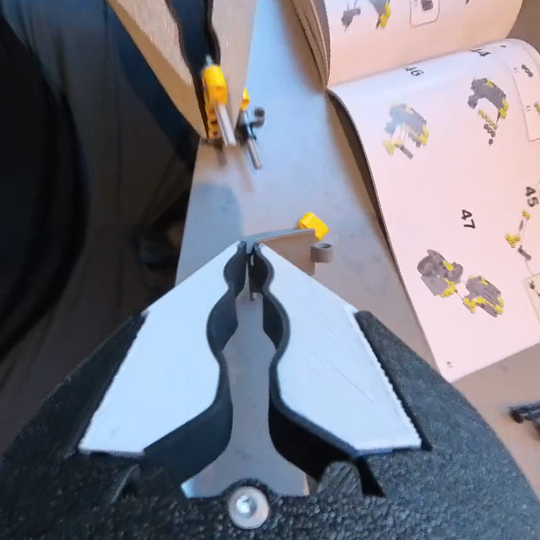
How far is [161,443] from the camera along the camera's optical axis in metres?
0.062

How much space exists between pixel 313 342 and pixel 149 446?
1.72 inches

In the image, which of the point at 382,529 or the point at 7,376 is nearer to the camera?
the point at 382,529

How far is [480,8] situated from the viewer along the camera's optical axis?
8.46 inches

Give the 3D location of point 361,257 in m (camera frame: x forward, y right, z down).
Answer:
(0.201, 0.051, -0.006)

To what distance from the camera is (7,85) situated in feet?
0.673

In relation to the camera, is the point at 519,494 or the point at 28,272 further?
the point at 28,272

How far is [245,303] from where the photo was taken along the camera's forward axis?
18.6 centimetres

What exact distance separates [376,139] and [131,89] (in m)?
0.210

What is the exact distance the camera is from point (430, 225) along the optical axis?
20.7 cm

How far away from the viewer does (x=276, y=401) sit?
0.072 meters

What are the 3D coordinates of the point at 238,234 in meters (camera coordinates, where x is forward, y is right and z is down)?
(0.190, -0.018, -0.018)

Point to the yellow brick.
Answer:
[313, 224]

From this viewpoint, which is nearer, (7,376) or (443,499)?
(443,499)

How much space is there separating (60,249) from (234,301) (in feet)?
0.648

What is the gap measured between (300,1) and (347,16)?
36 mm

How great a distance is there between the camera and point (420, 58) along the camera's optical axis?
0.221 metres

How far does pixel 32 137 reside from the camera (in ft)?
0.720
